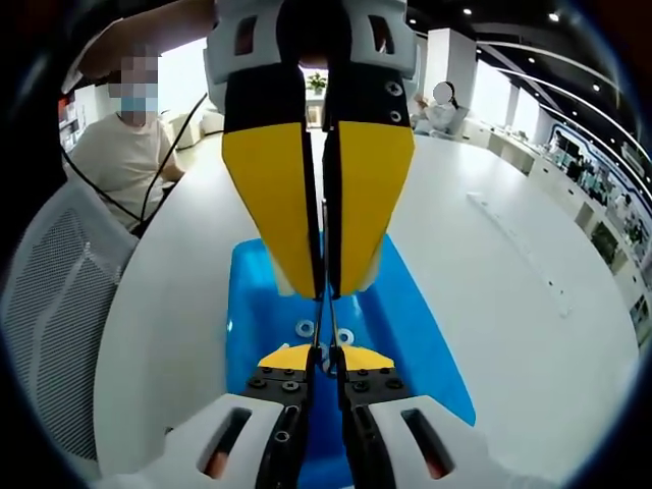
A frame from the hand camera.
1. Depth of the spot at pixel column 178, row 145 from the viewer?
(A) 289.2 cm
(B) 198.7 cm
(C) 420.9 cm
A
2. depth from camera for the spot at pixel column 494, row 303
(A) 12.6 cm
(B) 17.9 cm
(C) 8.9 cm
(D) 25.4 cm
B
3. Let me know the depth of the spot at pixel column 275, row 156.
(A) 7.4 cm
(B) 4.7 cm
B
